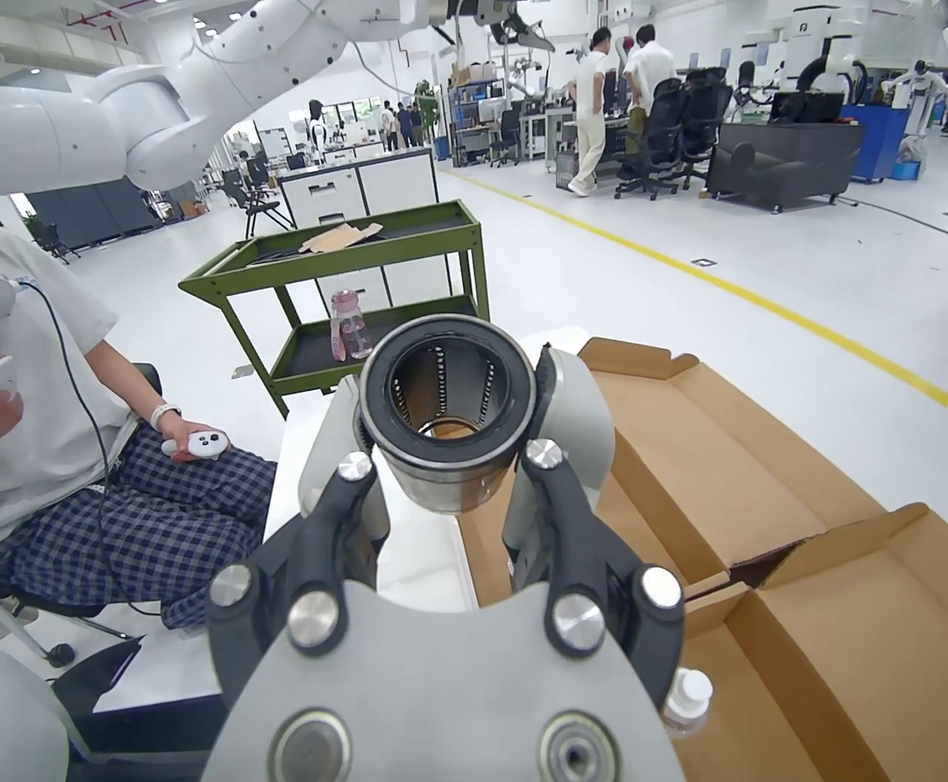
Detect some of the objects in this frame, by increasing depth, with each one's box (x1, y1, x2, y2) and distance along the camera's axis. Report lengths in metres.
white capped bottle: [661, 667, 713, 740]; 0.184 m
brown cardboard box: [458, 338, 884, 606]; 0.357 m
green utility cart: [179, 201, 490, 418]; 0.794 m
brown cardboard piece: [300, 223, 383, 254]; 0.988 m
pink water bottle: [331, 290, 373, 359]; 1.068 m
white cabinet: [281, 167, 367, 228]; 1.587 m
white cabinet: [358, 153, 438, 214]; 1.613 m
white cabinet: [318, 267, 390, 312]; 1.968 m
black office chair: [674, 68, 733, 190]; 3.074 m
black office chair: [614, 78, 689, 201]; 3.267 m
brown cardboard box: [451, 62, 471, 87]; 5.130 m
black office chair: [490, 109, 520, 167]; 5.439 m

